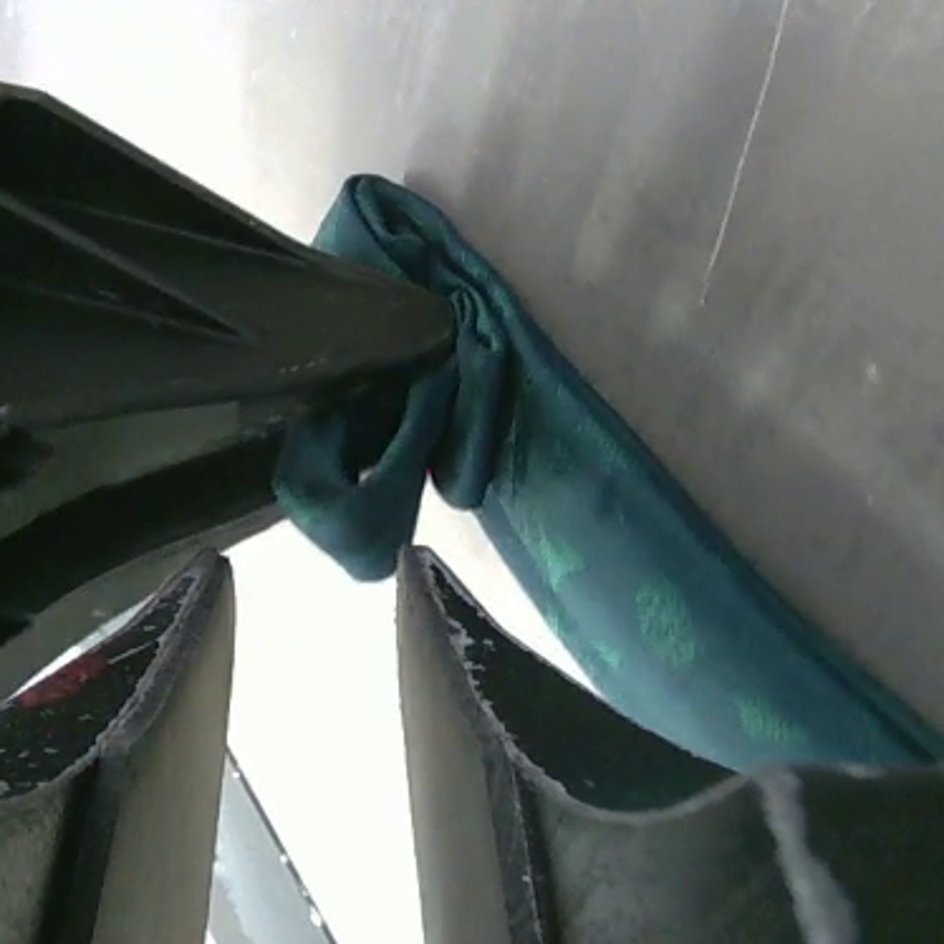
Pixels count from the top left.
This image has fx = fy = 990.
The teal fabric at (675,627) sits two inches from the gripper's fingertips.
